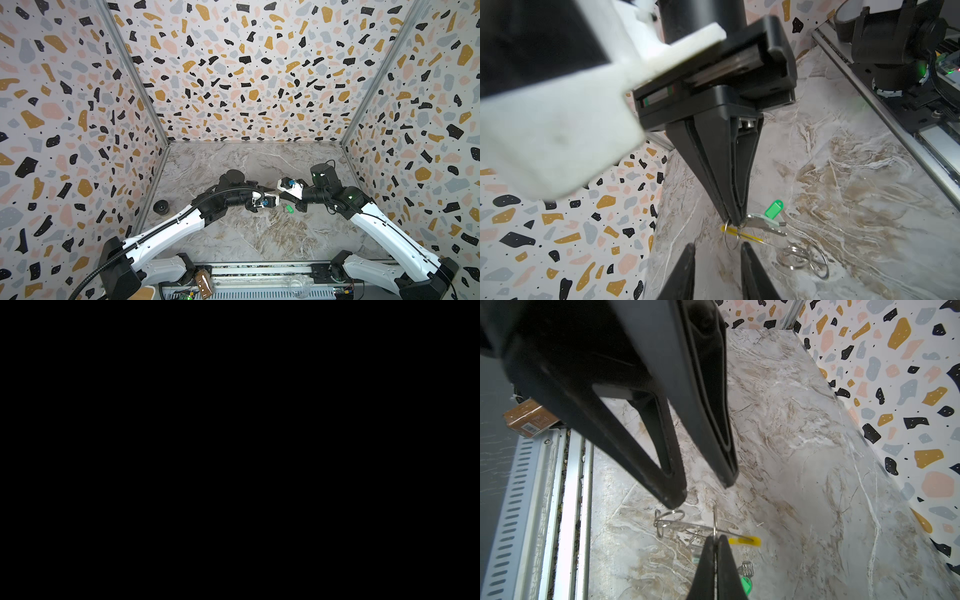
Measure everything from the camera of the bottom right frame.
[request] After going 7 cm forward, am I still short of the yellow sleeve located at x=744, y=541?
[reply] Yes.
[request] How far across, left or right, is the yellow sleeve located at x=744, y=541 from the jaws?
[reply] Roughly 0.058 m to the right for the yellow sleeve located at x=744, y=541.
